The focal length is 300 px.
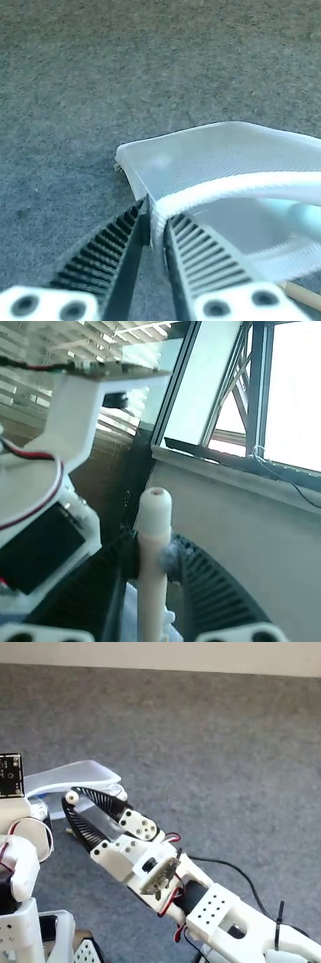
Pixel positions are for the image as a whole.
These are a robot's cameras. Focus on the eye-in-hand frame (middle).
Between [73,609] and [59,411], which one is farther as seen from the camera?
[59,411]

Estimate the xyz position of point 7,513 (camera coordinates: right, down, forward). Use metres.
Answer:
(-0.051, 0.011, 0.104)

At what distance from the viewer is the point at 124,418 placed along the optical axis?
718mm

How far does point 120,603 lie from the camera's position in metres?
0.096

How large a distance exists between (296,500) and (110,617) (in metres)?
0.439

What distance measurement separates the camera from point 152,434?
0.765 metres

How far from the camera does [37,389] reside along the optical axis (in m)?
0.604

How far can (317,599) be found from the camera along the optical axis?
435 mm

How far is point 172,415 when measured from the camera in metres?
0.788

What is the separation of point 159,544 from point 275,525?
1.404 feet

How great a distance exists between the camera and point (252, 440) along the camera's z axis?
95.5 cm

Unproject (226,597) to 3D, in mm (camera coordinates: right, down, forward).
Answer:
(20, 35, 90)

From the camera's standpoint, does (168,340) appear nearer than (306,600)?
No

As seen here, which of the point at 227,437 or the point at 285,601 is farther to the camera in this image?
the point at 227,437

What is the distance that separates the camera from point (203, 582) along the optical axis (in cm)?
9.7

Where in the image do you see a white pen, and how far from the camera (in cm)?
(152,522), 11.4 cm

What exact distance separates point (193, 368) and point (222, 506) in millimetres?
410

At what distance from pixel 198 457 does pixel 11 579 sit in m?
0.554
